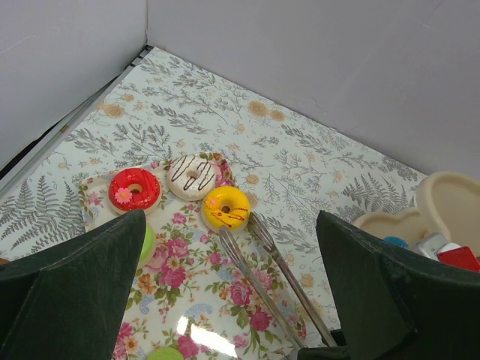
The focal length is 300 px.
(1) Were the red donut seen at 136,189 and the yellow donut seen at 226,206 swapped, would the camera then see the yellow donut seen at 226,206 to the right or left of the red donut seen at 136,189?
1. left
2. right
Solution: 1
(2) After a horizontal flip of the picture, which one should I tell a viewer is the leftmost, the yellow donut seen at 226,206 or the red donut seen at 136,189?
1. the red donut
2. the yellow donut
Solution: 2
